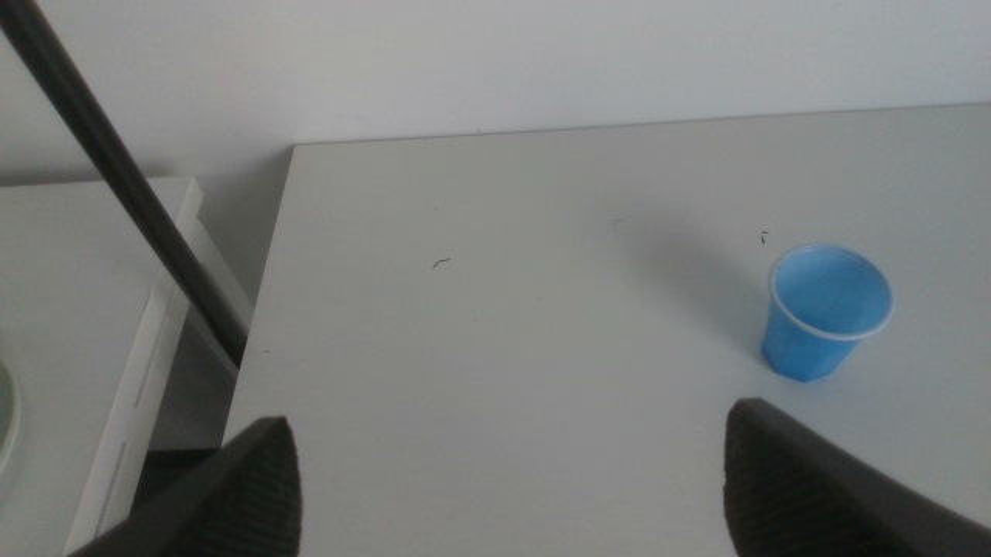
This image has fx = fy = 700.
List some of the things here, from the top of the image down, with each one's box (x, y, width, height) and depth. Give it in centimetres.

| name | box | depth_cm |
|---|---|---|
| black metal pole | [0, 0, 246, 367] | 47.0 |
| blue plastic cup | [762, 244, 131, 138] | 47.0 |

